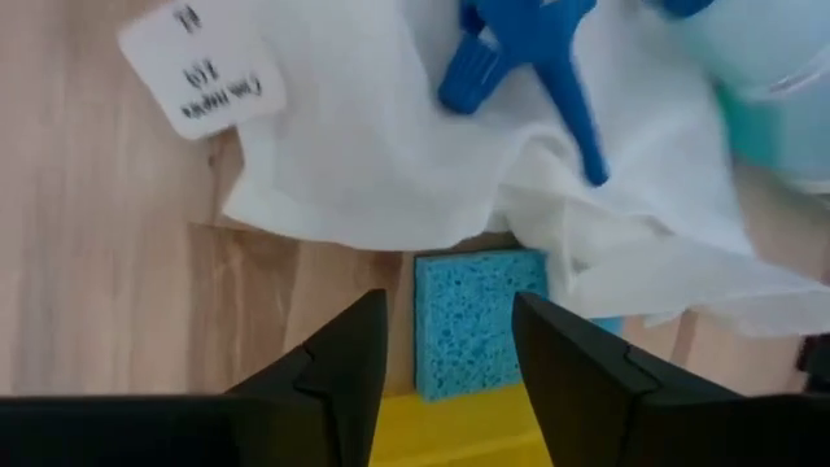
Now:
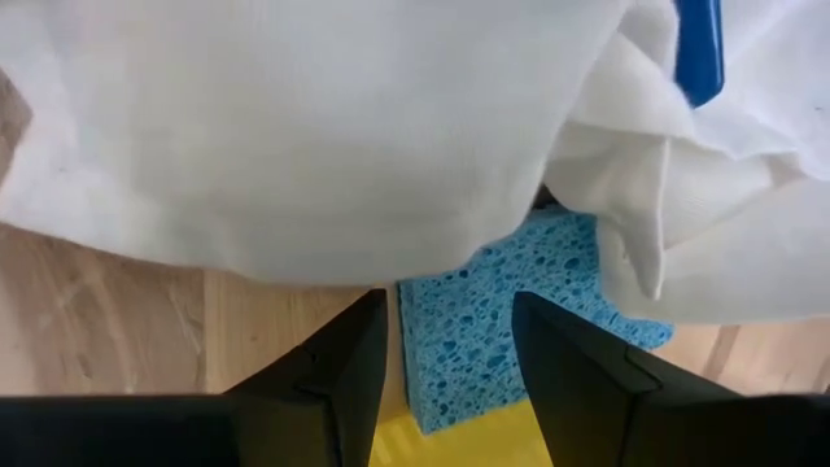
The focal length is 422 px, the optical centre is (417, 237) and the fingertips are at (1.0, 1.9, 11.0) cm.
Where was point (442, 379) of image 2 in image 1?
[441, 358]
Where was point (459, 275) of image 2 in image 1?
[454, 283]
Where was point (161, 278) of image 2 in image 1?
[271, 265]
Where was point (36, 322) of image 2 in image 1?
[200, 284]
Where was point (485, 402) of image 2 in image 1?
[470, 383]
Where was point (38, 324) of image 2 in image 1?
[200, 286]
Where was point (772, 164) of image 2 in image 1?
[650, 224]
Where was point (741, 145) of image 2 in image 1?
[624, 210]
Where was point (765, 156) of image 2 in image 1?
[645, 219]
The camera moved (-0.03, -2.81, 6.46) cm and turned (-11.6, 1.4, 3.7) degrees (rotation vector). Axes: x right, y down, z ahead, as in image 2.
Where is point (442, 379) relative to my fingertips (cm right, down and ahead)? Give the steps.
In image 1: (441, 358)
Lens distortion: small
Corrected for the turn = (441, 358) rotated by (11.6, -1.4, -3.7) degrees = (435, 268)
Parallax in y = 268 - 379 = -111 px
Pixels from centre = 268 - 237 = 31 px
Depth = (focal length * move down - pixels from centre * move ahead) / parallax = (422 * (-2.81) - 31 * 6.46) / (-111) = (-1185.82 - 200.26) / (-111) = -1386.08 / (-111) = 12.5 cm
Right of the camera = (x - centre x) * depth / focal length = (442 - 417) * 12.5 / 422 = 0.7 cm
Down from the camera = (y - centre y) * depth / focal length = (379 - 237) * 12.5 / 422 = 4.2 cm
Offset = (right, down, depth) - fingertips = (0.7, 4.2, 12.5) - (1.0, 1.9, 11.0) = (-0.3, 2.3, 1.5) cm
Would the fingertips close on that exact spot? no
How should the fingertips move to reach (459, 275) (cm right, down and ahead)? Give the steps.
In image 1: (454, 283)
Lens distortion: small
Corrected for the turn = (454, 283) rotated by (11.6, -1.4, -3.7) degrees = (444, 195)
Parallax in y = 195 - 275 = -80 px
Pixels from centre = 195 - 237 = -42 px
Depth = (focal length * move down - pixels from centre * move ahead) / parallax = (422 * (-2.81) - (-42) * 6.46) / (-80) = (-1185.82 - (-271.32)) / (-80) = -914.5 / (-80) = 11.4 cm
Right of the camera = (x - centre x) * depth / focal length = (459 - 417) * 11.4 / 422 = 1.1 cm
Down from the camera = (y - centre y) * depth / focal length = (275 - 237) * 11.4 / 422 = 1.0 cm
Offset = (right, down, depth) - fingertips = (1.1, 1.0, 11.4) - (1.0, 1.9, 11.0) = (0.1, -0.9, 0.4) cm
Would the fingertips close on that exact spot? maybe
